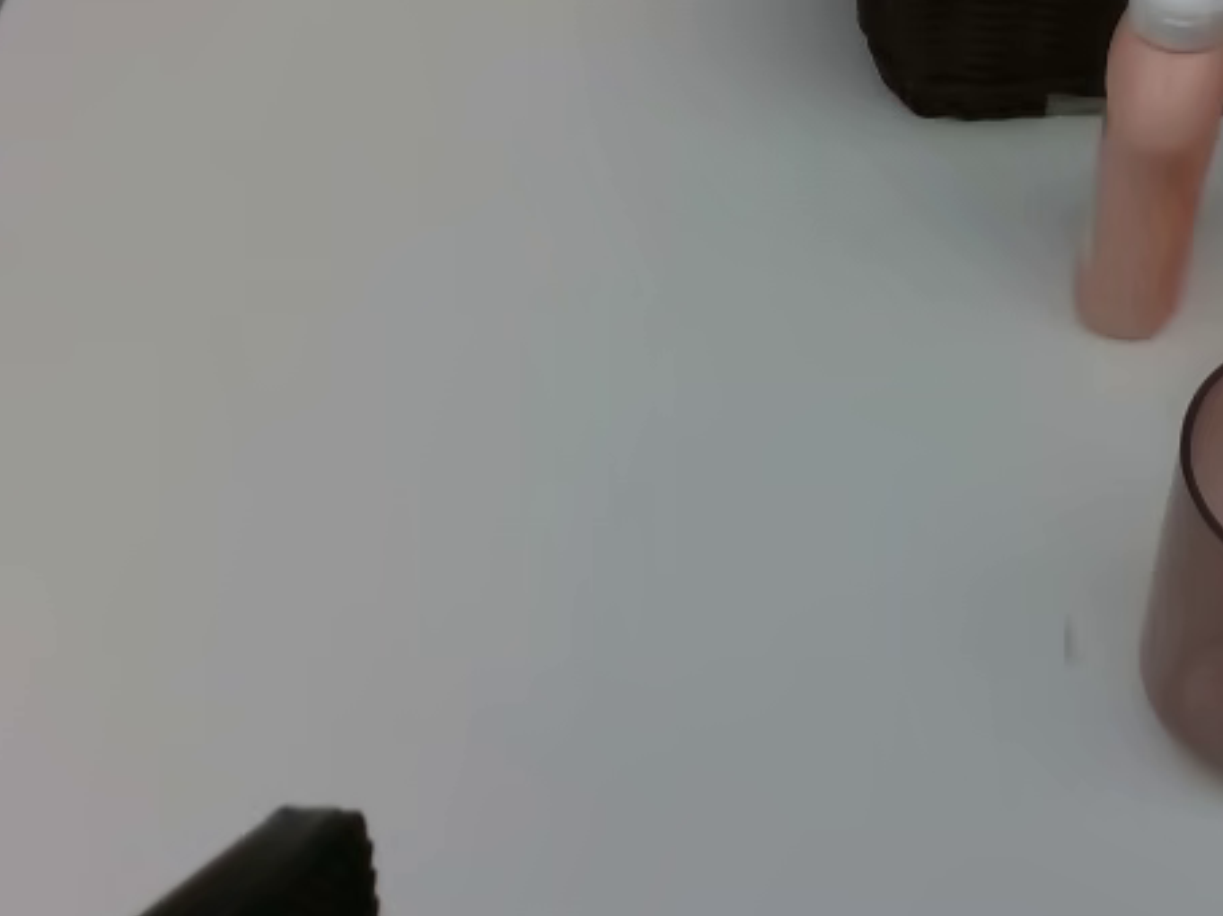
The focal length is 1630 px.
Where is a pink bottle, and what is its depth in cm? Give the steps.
Location: (1175, 39)
Endpoints: (1107, 117), (1215, 138)
Size in pixels = sqrt((1215 - 1107)^2 + (138 - 117)^2) = 110 px
True size ≈ 2.9 cm
Distance from the camera = focal length * true size / size in pixels = 1630 * 2.9 / 110 = 43.0 cm
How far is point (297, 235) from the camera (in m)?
0.510
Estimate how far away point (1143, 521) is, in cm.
45.0
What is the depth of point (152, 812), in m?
0.400
